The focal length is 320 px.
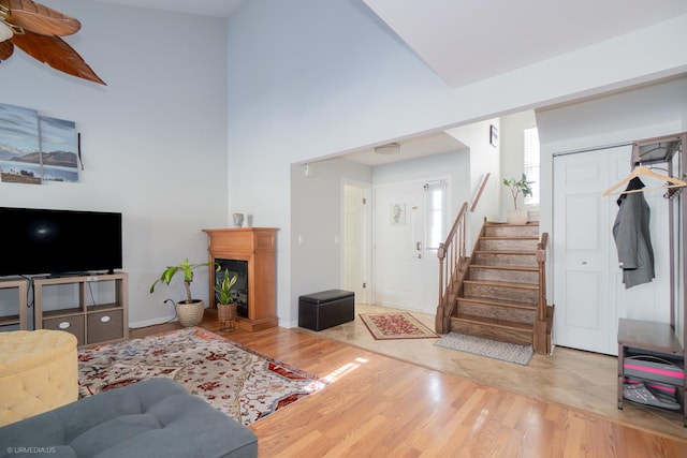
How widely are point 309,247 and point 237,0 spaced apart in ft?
12.9

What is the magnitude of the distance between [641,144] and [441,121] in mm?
1470

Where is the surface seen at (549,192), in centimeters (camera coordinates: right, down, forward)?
(235, -42, 367)

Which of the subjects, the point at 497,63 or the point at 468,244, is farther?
the point at 468,244

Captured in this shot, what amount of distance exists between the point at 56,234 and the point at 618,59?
5.27m

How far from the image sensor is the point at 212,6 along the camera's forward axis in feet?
16.1

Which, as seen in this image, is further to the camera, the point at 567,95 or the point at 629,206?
the point at 629,206

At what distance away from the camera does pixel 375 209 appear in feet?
19.5

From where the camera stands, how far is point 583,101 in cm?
286

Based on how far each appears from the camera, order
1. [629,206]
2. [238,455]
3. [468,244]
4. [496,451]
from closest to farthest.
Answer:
[238,455] → [496,451] → [629,206] → [468,244]

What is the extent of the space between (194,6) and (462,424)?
6112 mm

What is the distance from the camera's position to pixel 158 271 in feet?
15.0

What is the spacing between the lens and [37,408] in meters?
1.93

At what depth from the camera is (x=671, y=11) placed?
1.85 metres

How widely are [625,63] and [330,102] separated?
2.73 m

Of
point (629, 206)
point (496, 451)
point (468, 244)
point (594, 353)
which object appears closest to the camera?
point (496, 451)

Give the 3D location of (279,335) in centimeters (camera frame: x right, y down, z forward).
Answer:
(-80, 133, 402)

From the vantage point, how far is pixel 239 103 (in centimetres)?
516

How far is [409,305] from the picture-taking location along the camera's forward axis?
213 inches

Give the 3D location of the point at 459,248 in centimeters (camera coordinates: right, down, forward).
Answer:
(174, 29, 479)

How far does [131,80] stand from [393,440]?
17.1 feet

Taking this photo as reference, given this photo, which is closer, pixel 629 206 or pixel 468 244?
pixel 629 206

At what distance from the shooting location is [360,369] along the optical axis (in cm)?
299
